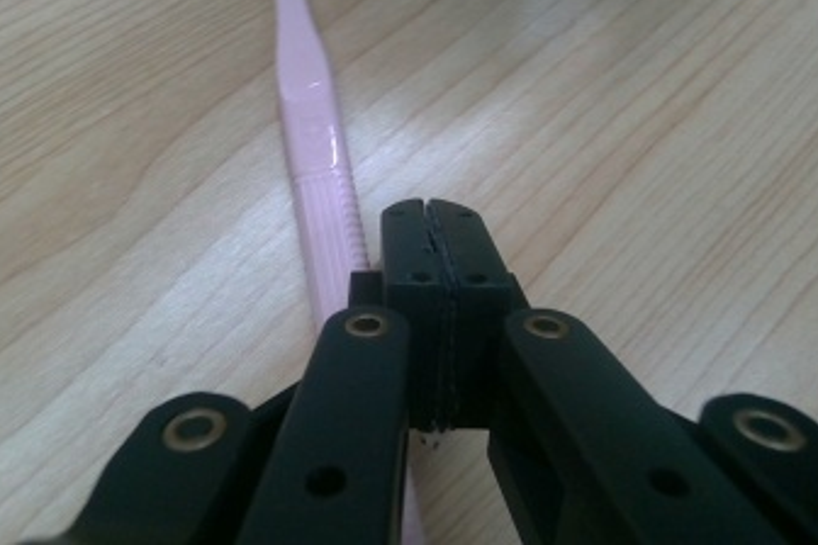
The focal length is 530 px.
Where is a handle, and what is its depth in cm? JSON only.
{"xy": [317, 190], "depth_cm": 11.4}
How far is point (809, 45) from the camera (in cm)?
14.6
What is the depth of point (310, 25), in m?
0.124
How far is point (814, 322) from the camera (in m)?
0.125
